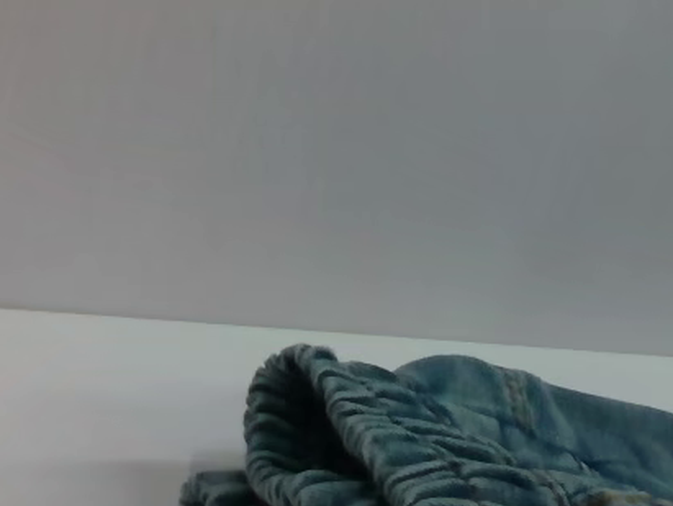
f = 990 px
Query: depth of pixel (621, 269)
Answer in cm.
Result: That's 45.8 centimetres.
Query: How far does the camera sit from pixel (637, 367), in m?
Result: It's 0.479 metres away.
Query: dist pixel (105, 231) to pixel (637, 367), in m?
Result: Best guess: 0.269 metres.
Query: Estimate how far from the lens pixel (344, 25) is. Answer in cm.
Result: Looks like 33.6 centimetres.
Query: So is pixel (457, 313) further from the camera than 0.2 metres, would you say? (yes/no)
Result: Yes
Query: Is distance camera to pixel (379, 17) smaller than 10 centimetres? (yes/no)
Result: No
